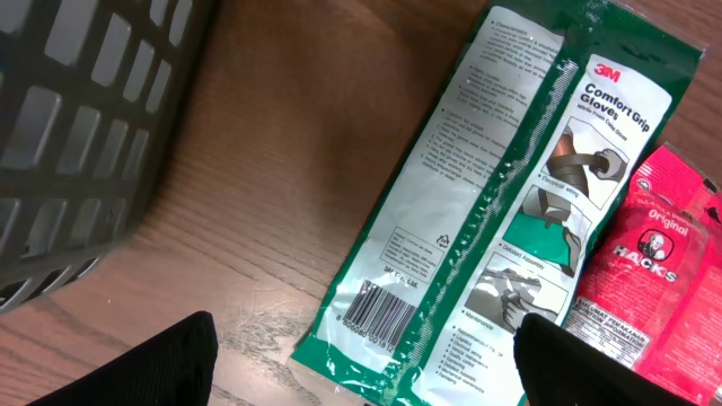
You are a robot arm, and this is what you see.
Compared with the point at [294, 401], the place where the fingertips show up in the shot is higher.
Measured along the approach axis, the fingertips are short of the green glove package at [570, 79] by 16 centimeters.
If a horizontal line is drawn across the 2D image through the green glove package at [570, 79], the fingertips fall below it.
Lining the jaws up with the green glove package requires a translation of 13 centimeters right and 4 centimeters up.
